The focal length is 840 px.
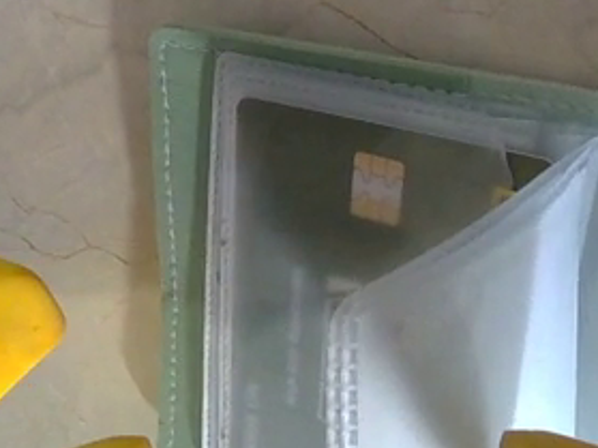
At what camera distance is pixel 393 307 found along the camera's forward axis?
0.092 meters

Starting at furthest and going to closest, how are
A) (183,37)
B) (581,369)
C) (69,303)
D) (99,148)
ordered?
(69,303)
(99,148)
(183,37)
(581,369)

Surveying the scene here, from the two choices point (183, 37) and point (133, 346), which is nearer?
point (183, 37)

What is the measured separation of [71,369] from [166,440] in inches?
1.20

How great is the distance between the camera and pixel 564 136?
0.383ft

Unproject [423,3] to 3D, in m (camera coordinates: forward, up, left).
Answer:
(0.130, 0.035, -0.020)

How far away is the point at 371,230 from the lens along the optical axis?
5.34 inches

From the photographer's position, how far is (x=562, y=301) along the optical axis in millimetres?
118

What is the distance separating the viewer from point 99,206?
183 millimetres

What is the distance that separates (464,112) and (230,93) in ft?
0.134

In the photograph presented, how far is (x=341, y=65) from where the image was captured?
0.135m

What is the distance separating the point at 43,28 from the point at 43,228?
46 mm

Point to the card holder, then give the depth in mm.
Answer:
(183, 290), 168 mm

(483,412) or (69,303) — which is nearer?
(483,412)

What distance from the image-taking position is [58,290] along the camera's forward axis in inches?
7.81

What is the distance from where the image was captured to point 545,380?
0.381 feet

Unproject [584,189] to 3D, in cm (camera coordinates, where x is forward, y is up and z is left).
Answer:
(11.5, 0.5, -3.9)

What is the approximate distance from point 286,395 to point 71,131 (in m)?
0.072
